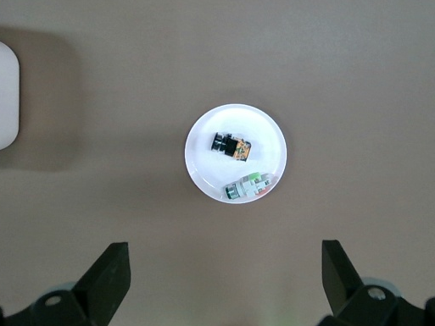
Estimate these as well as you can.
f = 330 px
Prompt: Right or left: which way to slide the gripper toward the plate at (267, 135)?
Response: Right.

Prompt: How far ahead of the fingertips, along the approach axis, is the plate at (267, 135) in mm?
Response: 442 millimetres.

